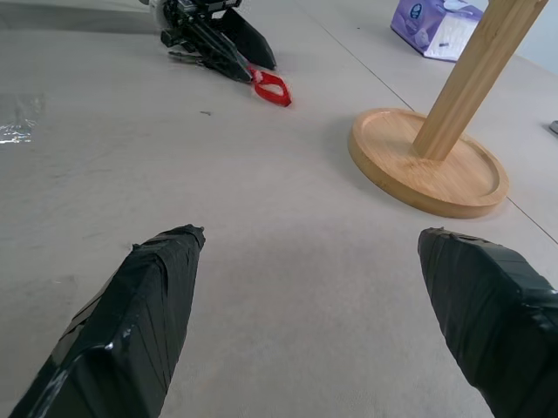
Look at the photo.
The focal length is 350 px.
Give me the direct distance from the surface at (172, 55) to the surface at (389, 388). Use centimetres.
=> 32.7 centimetres
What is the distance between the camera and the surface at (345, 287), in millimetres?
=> 178 millimetres
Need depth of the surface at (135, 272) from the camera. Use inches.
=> 2.7 inches
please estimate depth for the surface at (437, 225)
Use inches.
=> 9.0 inches
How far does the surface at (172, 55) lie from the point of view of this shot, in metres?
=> 0.329 metres
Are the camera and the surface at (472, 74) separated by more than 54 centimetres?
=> nope
